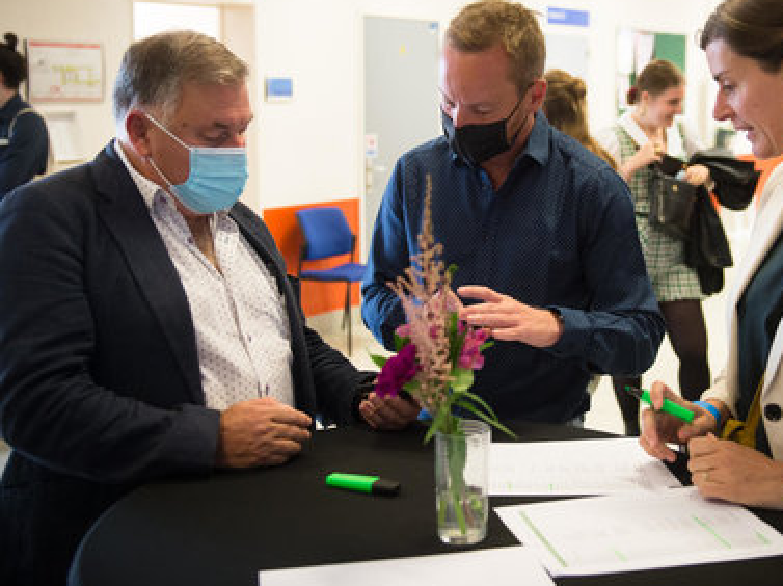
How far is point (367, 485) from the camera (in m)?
1.485
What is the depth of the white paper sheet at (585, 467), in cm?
159.1
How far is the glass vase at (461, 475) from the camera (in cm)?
129.3
